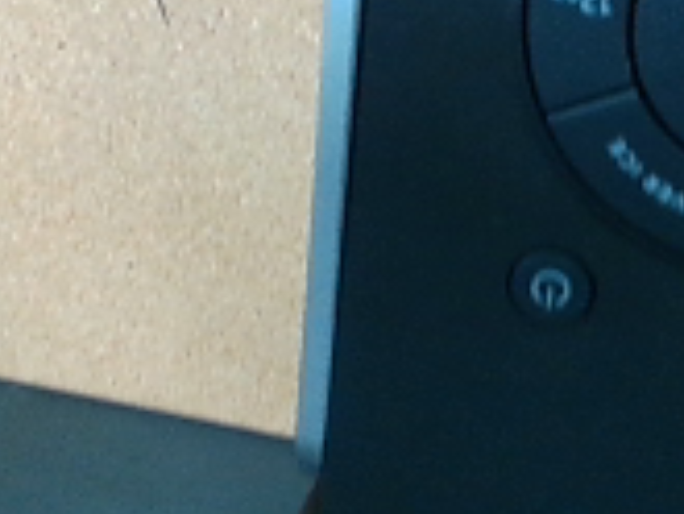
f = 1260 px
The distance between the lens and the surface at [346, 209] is 7.1 inches.
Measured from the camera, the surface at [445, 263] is 7.1 inches away.
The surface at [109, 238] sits 23.0 inches from the camera.
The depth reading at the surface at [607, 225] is 6.7 inches.
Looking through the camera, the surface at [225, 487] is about 22.9 inches away.
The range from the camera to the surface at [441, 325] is 7.3 inches.
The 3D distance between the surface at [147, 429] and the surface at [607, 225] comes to 18.5 inches.
